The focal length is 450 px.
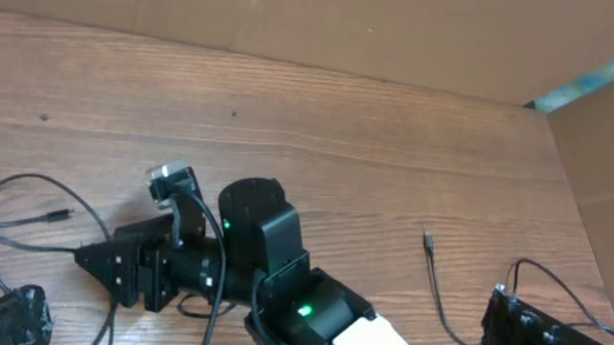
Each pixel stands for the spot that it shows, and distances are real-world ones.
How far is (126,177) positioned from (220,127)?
0.507ft

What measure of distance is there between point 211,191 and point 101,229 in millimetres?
150

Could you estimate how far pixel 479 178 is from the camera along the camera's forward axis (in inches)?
33.98

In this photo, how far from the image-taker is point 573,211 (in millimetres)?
957

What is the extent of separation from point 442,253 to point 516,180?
0.892 feet

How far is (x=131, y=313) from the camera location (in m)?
0.509

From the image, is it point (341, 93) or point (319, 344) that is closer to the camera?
point (319, 344)

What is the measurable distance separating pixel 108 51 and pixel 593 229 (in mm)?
958

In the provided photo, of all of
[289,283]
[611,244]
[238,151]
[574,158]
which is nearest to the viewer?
[289,283]

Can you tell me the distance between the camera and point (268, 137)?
2.234ft

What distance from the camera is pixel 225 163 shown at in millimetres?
632

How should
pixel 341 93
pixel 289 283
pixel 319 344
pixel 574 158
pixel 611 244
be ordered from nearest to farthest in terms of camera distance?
pixel 319 344 → pixel 289 283 → pixel 341 93 → pixel 611 244 → pixel 574 158

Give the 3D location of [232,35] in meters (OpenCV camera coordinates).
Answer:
(-0.115, -0.210, 0.671)

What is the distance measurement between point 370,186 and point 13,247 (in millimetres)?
505

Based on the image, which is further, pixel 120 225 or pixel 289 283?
pixel 120 225

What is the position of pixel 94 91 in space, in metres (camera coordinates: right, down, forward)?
(-0.286, -0.109, 0.579)

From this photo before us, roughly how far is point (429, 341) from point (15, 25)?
73.2 centimetres

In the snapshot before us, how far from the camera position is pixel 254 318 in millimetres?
357

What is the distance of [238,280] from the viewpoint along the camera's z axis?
0.393m

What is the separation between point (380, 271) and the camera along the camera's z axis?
27.05 inches

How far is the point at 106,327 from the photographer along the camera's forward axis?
1.612 feet

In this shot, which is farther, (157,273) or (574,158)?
(574,158)

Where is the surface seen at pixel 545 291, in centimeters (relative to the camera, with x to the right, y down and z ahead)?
(42.3, 21.2, 83.4)
